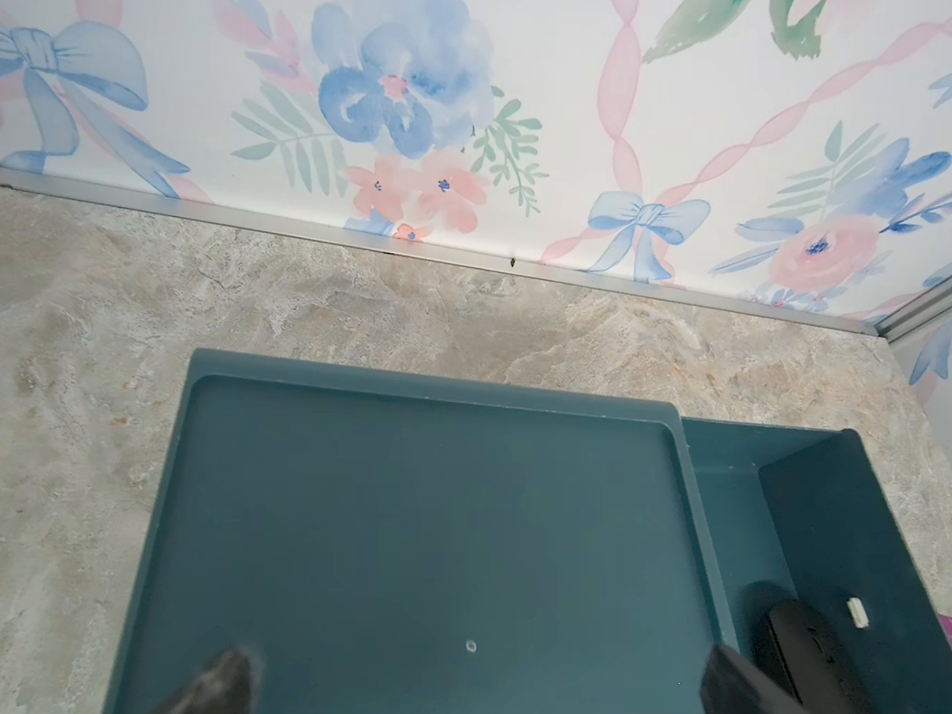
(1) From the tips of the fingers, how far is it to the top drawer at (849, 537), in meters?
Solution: around 0.272 m
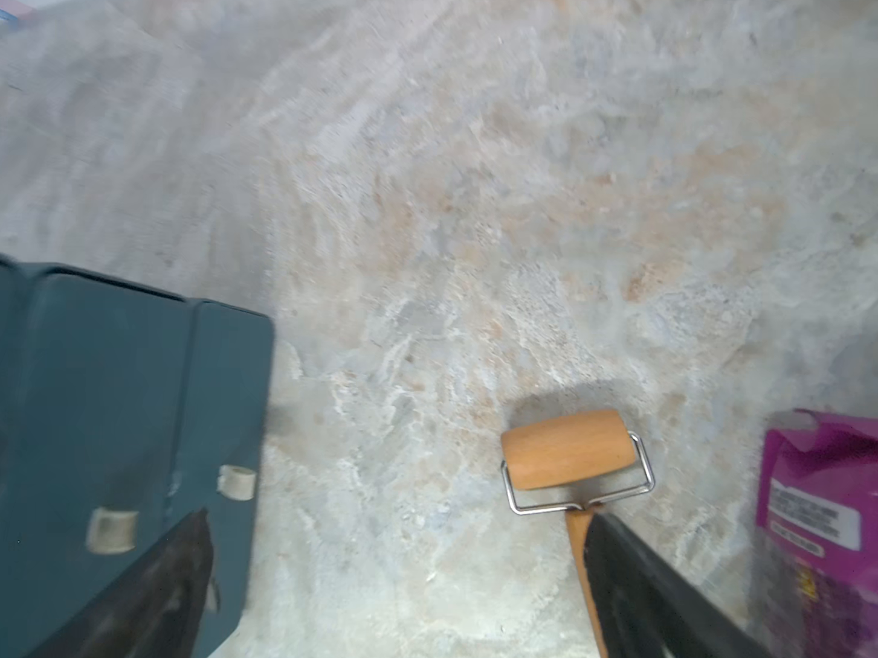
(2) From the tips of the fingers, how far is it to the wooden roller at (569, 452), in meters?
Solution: around 0.134 m
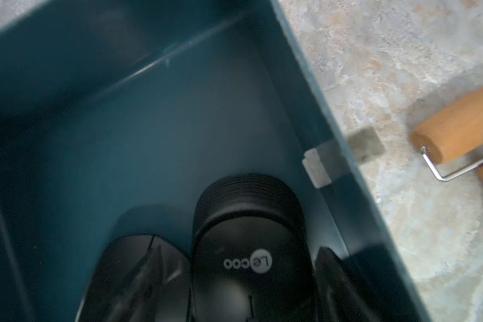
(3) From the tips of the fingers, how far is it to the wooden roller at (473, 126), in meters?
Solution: around 0.164 m
